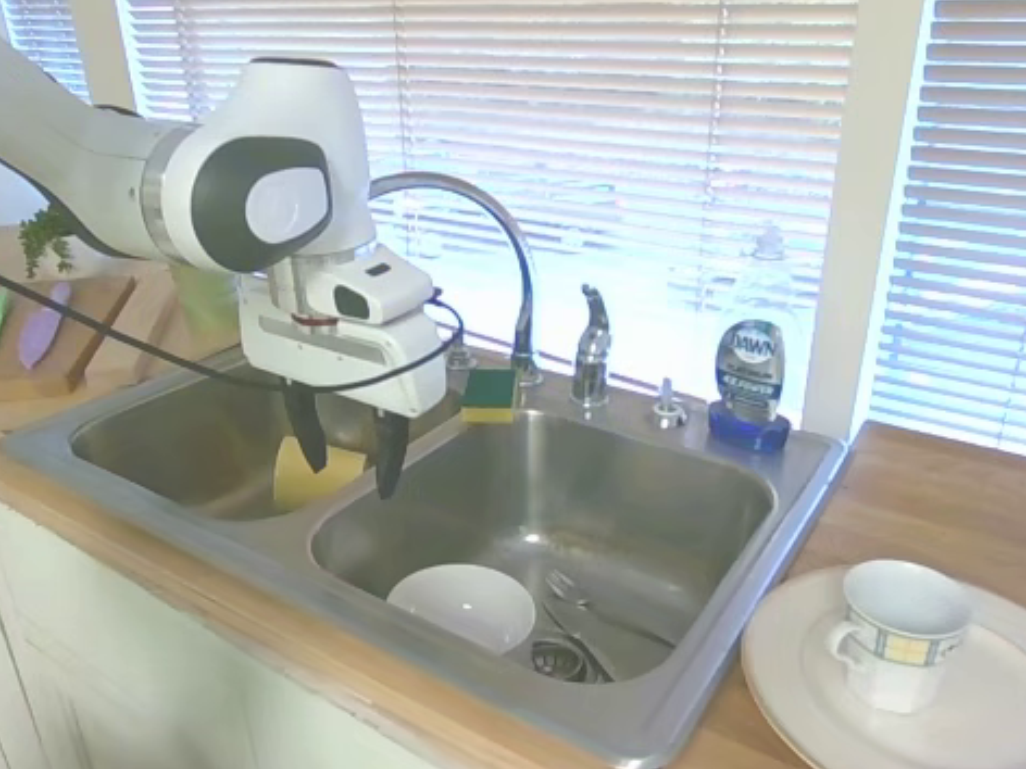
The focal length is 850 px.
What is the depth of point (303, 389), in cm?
73.6
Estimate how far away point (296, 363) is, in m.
0.709
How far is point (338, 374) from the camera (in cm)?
68.3
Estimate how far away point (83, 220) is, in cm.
57.4
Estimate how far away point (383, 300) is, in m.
0.611
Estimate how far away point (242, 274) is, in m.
0.550
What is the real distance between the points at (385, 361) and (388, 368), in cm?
0.5
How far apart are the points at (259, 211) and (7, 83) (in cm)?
15.7
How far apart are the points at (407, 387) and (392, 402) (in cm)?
2.8
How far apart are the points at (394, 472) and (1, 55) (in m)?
0.401
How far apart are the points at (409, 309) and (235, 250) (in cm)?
14.0
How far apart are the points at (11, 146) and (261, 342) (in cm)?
25.5
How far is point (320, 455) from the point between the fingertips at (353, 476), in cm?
4.1
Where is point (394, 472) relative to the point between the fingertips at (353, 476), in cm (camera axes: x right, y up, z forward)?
4.1, 0.7, -3.8
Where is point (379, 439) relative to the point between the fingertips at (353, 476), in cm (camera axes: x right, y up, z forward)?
3.1, 3.6, -6.1
